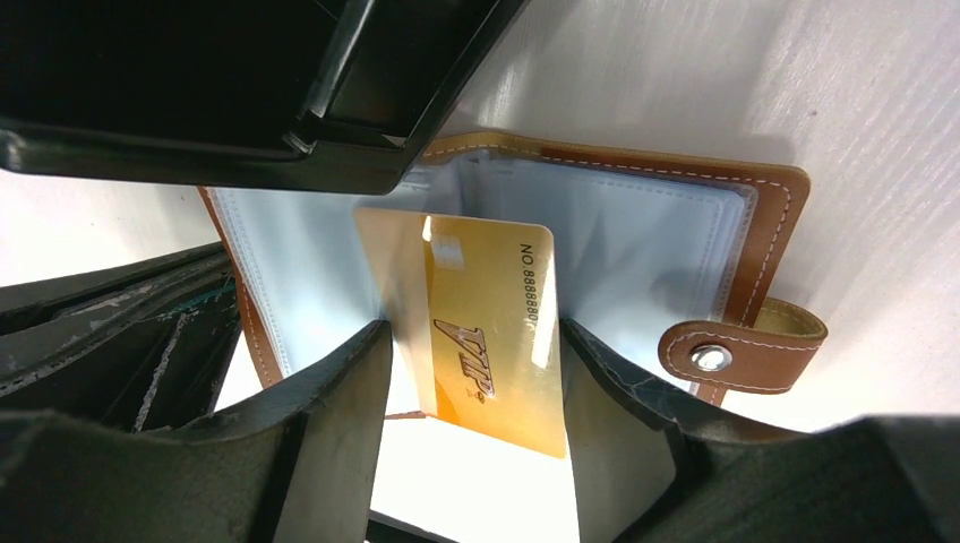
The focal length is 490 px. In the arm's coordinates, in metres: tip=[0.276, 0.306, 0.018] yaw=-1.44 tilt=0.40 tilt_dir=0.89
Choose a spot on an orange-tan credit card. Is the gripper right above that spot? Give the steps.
Orange-tan credit card: at (461, 268)
Going straight down, the gripper lands at: (472, 328)
Error right in the picture: about -0.001 m
Error up in the picture: about 0.026 m
Picture right, in the arm's axes = (cos(yaw), sin(yaw)) = (cos(-1.44), sin(-1.44)) = (0.130, -0.991)
Picture up, in the arm's axes = (-sin(yaw), cos(yaw)) = (0.991, 0.130)
Move = error right * picture right + error up * picture up = -0.001 * (0.130, -0.991) + 0.026 * (0.991, 0.130) = (0.026, 0.004) m
Goal = tip + move = (0.276, 0.306) + (0.026, 0.004) = (0.302, 0.310) m
Distance to move = sqrt(0.026^2 + 0.004^2) = 0.026 m
Lined up (within 0.02 m)? 0.026 >= 0.02, so no
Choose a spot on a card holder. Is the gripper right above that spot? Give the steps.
Card holder: at (651, 214)
Going straight down, the gripper lands at: (472, 328)
Error right in the picture: about 0.045 m
Error up in the picture: about 0.043 m
Picture right, in the arm's axes = (cos(yaw), sin(yaw)) = (cos(-1.44), sin(-1.44)) = (0.130, -0.991)
Picture up, in the arm's axes = (-sin(yaw), cos(yaw)) = (0.991, 0.130)
Move = error right * picture right + error up * picture up = 0.045 * (0.130, -0.991) + 0.043 * (0.991, 0.130) = (0.048, -0.039) m
Goal = tip + move = (0.276, 0.306) + (0.048, -0.039) = (0.324, 0.267) m
Distance to move = sqrt(0.048^2 + (-0.039)^2) = 0.062 m
Lined up (within 0.02 m)? 0.062 >= 0.02, so no
